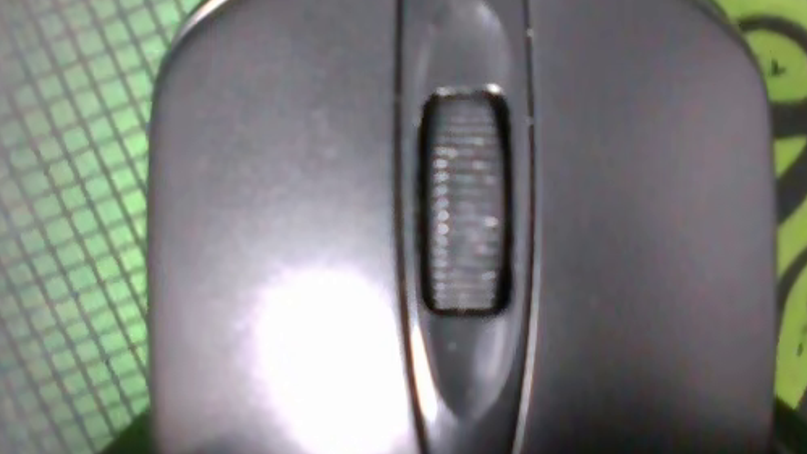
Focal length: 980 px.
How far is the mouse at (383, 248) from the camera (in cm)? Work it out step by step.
Physical size: about 6.0 cm
Edge pixels: (147, 248), (773, 248)
Size in pixels = 773 - 147 = 626 px
Depth = focal length * physical size / size in pixels = 980 * 6.0 / 626 = 9.4 cm
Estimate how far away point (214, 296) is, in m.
0.090
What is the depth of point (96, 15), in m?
0.127
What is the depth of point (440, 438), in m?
0.088
